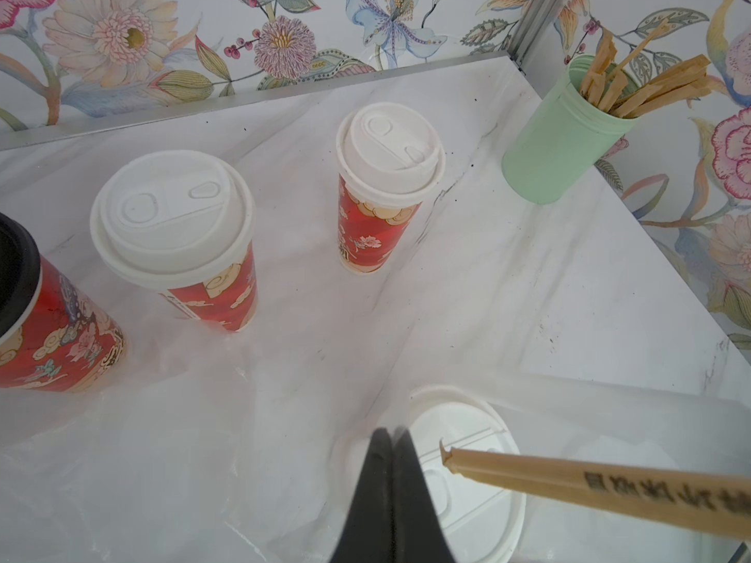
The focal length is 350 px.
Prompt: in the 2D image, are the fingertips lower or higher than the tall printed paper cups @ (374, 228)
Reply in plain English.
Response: In the 2D image, the fingertips appear lower than the tall printed paper cups @ (374, 228).

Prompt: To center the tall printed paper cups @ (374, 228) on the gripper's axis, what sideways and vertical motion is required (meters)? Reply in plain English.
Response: It's 0.015 meters left and 0.029 meters down in the gripper's frame.

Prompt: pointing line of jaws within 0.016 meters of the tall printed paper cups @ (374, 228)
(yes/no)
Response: no

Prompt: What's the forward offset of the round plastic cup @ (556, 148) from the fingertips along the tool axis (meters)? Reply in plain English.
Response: 0.379 meters or so.

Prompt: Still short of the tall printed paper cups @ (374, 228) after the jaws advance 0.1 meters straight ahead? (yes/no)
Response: yes

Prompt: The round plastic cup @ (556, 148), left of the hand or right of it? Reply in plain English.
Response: Should be right.

